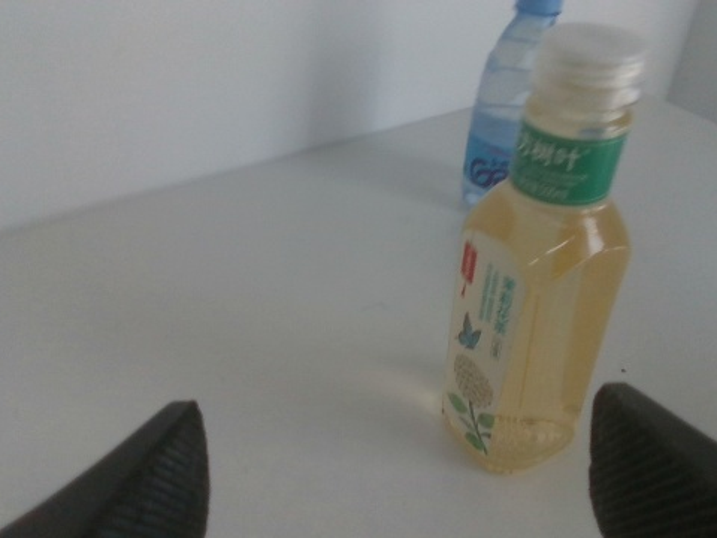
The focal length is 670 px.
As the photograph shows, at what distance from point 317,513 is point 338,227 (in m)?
0.251

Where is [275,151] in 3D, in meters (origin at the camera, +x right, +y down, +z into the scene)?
(-0.075, -0.106, 0.615)

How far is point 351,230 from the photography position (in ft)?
1.691

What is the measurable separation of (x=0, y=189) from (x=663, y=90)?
80.8cm

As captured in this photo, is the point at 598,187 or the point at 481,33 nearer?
the point at 598,187

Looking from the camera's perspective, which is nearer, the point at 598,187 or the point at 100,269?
the point at 598,187

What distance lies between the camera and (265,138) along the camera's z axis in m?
0.600

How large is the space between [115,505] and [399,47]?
59.5cm

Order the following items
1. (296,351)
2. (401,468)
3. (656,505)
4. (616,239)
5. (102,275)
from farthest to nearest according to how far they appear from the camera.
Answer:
(102,275), (296,351), (401,468), (616,239), (656,505)

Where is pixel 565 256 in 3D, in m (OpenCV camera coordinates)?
(0.078, -0.005, 0.251)

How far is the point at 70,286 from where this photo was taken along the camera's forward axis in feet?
1.478

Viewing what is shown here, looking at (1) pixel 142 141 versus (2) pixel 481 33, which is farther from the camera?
(2) pixel 481 33

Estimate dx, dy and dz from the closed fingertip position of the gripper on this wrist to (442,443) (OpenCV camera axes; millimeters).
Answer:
(35, 61, 230)

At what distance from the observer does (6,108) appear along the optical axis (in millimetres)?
473

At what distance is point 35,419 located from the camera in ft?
1.176

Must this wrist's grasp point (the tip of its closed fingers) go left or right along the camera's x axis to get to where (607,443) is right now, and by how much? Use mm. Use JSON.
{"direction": "right", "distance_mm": 31}

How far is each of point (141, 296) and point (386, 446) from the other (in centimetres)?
19.6

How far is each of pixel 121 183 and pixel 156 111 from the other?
64 mm

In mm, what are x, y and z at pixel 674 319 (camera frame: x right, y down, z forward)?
(207, 33, 435)

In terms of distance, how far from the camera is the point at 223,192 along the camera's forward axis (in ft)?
1.834

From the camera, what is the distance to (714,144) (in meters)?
0.665

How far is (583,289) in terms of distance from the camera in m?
0.265

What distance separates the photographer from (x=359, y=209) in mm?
541

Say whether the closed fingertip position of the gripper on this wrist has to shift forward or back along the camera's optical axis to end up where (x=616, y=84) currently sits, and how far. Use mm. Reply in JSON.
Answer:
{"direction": "forward", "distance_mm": 102}

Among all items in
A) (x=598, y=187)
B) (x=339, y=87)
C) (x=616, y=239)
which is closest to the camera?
(x=598, y=187)

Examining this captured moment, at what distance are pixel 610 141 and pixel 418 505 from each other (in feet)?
0.616

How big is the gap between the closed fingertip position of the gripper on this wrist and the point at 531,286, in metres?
0.150
